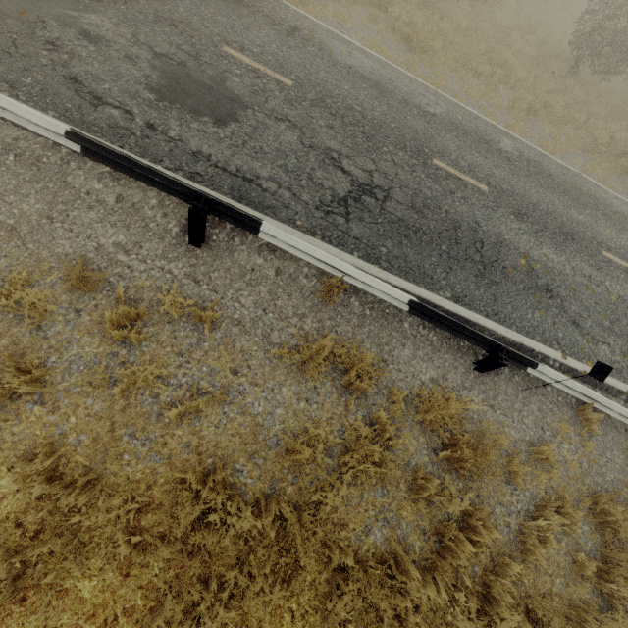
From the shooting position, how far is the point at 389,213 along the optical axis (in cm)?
596

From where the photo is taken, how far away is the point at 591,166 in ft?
35.2

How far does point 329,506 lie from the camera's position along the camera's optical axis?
3332 millimetres

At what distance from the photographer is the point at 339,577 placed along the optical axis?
3523 millimetres

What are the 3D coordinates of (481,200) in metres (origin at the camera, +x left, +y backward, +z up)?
(-3.78, -7.09, 2.56)

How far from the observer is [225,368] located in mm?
3840

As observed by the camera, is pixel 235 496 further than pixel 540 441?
No

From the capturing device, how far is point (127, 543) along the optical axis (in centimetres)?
305

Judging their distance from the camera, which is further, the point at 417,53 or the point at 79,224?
the point at 417,53

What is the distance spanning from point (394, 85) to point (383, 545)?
988 cm

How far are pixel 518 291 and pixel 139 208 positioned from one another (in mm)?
6898

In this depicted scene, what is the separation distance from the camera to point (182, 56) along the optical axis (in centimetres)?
589

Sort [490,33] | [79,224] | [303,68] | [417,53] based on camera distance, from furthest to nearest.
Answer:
[490,33], [417,53], [303,68], [79,224]

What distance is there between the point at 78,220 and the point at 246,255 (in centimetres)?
225

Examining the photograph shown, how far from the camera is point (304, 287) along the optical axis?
4.92m

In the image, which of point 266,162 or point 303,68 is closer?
point 266,162

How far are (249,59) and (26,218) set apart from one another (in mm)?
5323

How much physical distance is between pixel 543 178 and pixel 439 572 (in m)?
9.68

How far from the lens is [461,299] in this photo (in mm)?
5699

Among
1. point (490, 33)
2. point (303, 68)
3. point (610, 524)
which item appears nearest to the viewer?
point (610, 524)

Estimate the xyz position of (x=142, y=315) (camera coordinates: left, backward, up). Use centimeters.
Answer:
(213, -390, -2)

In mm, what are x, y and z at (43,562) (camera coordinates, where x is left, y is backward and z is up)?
(2534, -2943, -2332)

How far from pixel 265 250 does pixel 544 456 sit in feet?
17.5
